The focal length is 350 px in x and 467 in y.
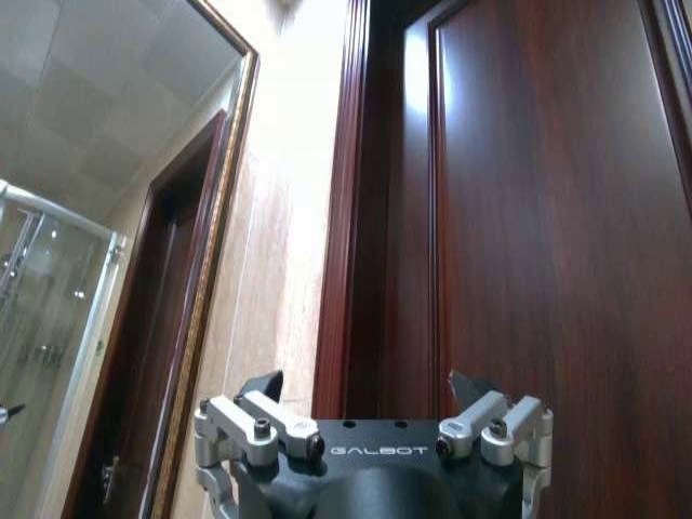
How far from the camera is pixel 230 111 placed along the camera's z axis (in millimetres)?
828

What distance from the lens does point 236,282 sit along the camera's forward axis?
2.534 feet

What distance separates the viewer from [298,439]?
13.1 cm

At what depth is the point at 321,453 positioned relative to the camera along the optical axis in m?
0.130

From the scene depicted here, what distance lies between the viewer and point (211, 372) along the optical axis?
0.715 m
